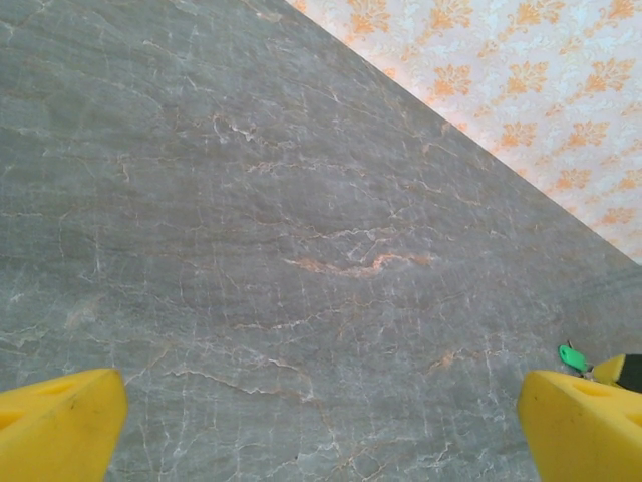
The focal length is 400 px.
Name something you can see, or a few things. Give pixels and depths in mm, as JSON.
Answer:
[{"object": "patterned wall", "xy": [523, 91], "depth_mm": 520}, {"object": "marbled table", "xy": [300, 201], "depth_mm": 348}, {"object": "green key", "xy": [572, 356], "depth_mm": 494}]

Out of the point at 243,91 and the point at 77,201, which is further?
the point at 243,91

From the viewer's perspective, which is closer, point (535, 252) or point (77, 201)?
point (77, 201)

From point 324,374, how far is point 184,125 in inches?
8.75

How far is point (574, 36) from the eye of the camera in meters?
0.45

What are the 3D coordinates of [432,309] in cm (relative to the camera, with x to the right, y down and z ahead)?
(11.5, 6.7, 38.9)

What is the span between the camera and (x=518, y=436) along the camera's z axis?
386 millimetres

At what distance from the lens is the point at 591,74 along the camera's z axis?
1.595ft

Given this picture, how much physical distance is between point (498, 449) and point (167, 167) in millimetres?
381

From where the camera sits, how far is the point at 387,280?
369 millimetres

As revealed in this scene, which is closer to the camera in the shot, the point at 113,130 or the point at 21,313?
the point at 21,313

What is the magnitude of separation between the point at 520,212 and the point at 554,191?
135 mm

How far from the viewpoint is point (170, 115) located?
0.31 m

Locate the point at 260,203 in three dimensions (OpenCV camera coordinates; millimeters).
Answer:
(-46, -32, 323)

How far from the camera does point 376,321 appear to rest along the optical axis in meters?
0.34

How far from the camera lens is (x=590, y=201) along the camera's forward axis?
66.7cm

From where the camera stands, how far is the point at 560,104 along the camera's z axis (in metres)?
0.53

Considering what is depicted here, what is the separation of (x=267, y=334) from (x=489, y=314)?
27.4cm
